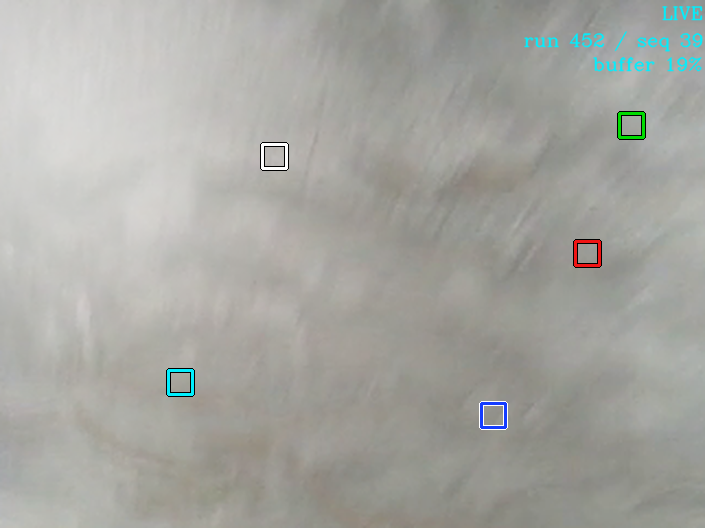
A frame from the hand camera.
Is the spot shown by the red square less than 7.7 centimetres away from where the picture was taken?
no
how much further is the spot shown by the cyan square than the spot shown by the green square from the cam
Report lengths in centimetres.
4.8 centimetres
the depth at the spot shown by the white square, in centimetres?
19.5 centimetres
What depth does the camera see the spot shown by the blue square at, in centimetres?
17.0 centimetres
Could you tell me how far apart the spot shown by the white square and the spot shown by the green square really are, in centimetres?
7.8 centimetres
